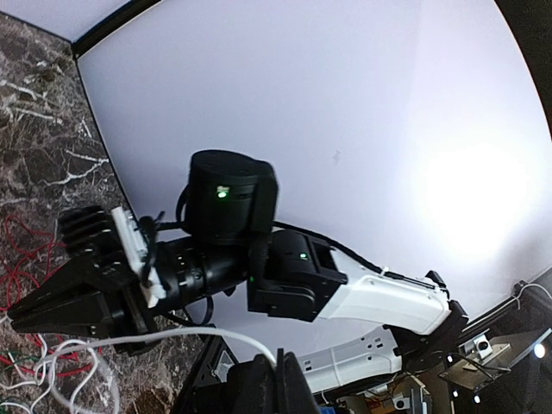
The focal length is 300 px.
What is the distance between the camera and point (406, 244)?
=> I'd say 571 millimeters.
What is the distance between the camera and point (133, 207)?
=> I'd say 594 millimeters.
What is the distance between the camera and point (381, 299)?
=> I'd say 279 millimeters.
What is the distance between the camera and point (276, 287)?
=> I'd say 235 millimeters.
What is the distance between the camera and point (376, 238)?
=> I'd say 573 millimeters.
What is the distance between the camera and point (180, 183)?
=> I'd say 581 millimeters.
